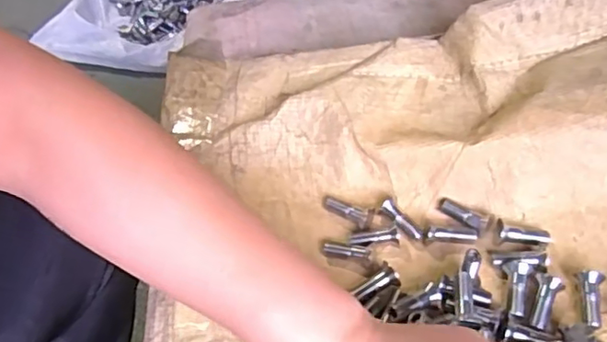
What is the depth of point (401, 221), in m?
0.416
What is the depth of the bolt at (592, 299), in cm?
37.3
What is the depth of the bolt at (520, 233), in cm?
40.7
